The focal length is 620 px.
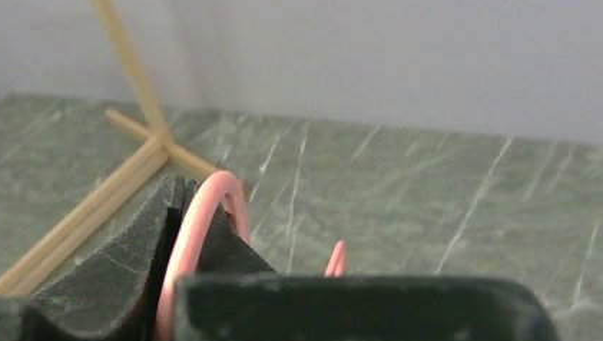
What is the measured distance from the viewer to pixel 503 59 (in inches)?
26.50

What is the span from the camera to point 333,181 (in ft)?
2.460

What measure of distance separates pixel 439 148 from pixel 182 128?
340mm

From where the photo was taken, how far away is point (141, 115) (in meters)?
0.890

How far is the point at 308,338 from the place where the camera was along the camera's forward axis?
34 mm

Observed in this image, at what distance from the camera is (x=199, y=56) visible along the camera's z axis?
0.804 meters

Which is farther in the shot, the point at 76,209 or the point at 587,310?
the point at 76,209

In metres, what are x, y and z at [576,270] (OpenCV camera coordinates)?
(0.254, 0.091, 0.631)

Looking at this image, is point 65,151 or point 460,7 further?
point 65,151

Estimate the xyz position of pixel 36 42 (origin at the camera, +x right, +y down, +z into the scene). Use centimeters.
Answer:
(-39.8, -19.2, 87.7)

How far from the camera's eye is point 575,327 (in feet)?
1.958

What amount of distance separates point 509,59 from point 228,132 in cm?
35.7

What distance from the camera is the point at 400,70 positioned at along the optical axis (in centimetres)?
72.3

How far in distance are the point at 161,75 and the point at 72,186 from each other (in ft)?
0.650

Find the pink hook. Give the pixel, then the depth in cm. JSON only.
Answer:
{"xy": [204, 208], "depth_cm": 11.6}

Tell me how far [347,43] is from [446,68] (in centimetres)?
11.1

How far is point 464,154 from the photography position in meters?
0.742
